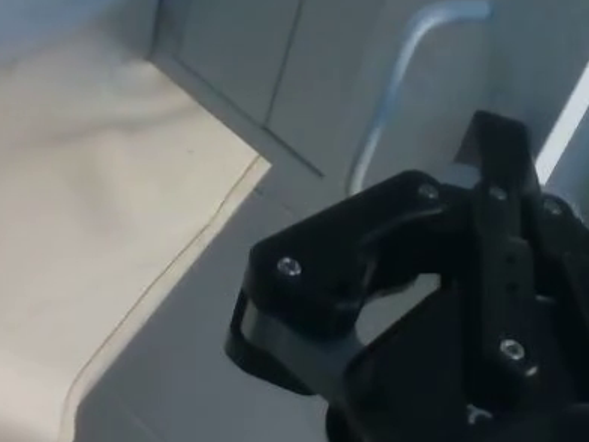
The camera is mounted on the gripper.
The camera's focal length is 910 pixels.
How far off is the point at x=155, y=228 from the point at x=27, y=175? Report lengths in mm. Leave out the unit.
144
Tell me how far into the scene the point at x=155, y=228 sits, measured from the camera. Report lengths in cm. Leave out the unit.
69.4
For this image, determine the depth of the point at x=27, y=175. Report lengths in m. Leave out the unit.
0.564
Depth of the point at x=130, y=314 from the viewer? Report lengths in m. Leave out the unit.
0.738
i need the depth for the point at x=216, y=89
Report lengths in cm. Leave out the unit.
54.8
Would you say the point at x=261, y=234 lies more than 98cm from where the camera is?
yes
